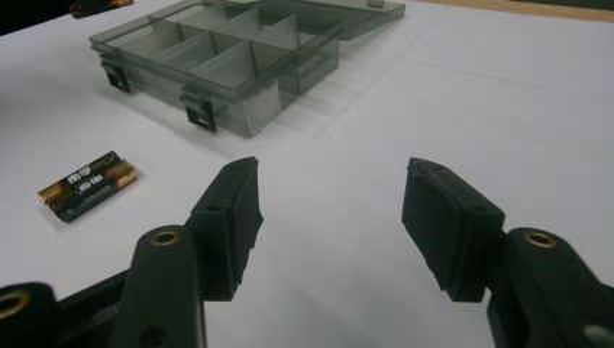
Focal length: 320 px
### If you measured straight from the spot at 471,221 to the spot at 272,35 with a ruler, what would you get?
Estimated: 24.8 cm.

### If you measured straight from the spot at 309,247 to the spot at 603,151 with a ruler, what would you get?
Estimated: 19.5 cm.

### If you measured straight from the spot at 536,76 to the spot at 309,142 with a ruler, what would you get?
Estimated: 20.3 cm.

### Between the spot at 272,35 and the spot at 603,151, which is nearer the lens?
Closer: the spot at 603,151

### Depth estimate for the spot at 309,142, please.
Looks like 22.1 cm.

